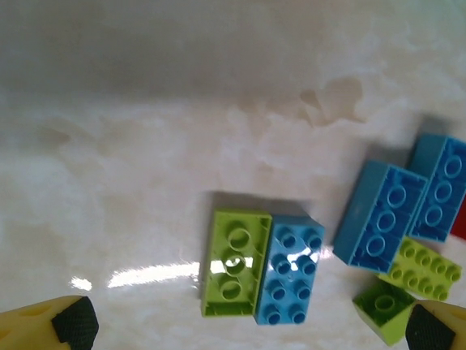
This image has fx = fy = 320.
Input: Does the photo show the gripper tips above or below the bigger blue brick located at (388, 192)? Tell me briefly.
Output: The gripper tips appear below the bigger blue brick located at (388, 192) in the photo.
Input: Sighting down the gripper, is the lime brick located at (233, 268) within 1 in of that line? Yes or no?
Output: No.
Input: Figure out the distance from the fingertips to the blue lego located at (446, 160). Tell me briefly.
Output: Approximately 6.5 in.
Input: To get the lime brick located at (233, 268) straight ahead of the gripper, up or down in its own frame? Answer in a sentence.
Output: Move the gripper down.
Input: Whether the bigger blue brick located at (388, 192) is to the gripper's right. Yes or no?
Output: Yes.
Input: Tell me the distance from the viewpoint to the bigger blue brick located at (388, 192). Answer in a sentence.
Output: The depth is 7.2 in.
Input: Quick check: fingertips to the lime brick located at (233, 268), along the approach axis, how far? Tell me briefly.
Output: Around 3.1 in to go.
